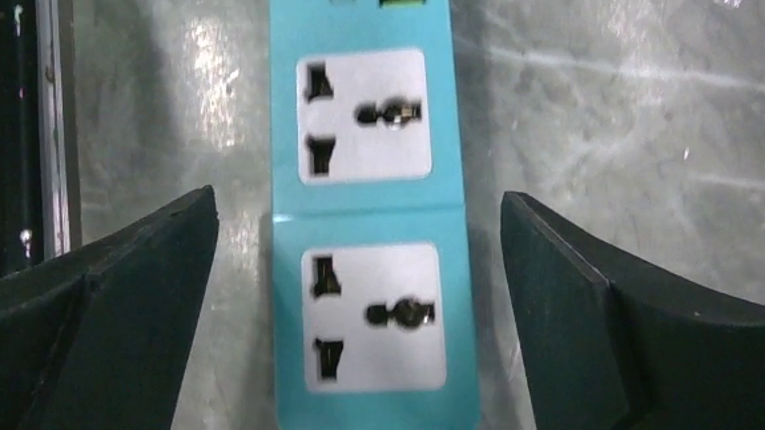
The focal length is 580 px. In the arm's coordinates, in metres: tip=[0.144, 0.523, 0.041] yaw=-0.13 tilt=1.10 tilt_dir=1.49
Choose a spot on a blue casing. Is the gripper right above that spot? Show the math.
Blue casing: at (330, 19)
Spot straight below the gripper: (359, 205)
Gap right in the picture ≈ -0.007 m
Gap up in the picture ≈ 0.048 m
Picture right, in the arm's axes = (cos(yaw), sin(yaw)) = (cos(-0.13), sin(-0.13)) = (0.992, -0.130)
Picture up, in the arm's axes = (-sin(yaw), cos(yaw)) = (0.130, 0.992)
Move = gap right × picture right + gap up × picture up = -0.007 × (0.992, -0.130) + 0.048 × (0.130, 0.992) = (-0.001, 0.049) m
Goal = tip + move = (0.144, 0.523) + (-0.001, 0.049) = (0.143, 0.572) m
Length of the move = √((-0.001)² + 0.049²) = 0.049 m
Lined up (within 0.02 m)? 0.049 ≥ 0.02, so no
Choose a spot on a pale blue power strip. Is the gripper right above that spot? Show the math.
Pale blue power strip: at (377, 385)
Spot straight below the gripper: (359, 205)
Gap right in the picture ≈ 0.006 m
Gap up in the picture ≈ -0.043 m
Picture right, in the arm's axes = (cos(yaw), sin(yaw)) = (cos(-0.13), sin(-0.13)) = (0.992, -0.130)
Picture up, in the arm's axes = (-sin(yaw), cos(yaw)) = (0.130, 0.992)
Move = gap right × picture right + gap up × picture up = 0.006 × (0.992, -0.130) + (-0.043) × (0.130, 0.992) = (0.000, -0.043) m
Goal = tip + move = (0.144, 0.523) + (0.000, -0.043) = (0.144, 0.480) m
Length of the move = √(0.000² + (-0.043)²) = 0.043 m
Lined up (within 0.02 m)? 0.043 ≥ 0.02, so no
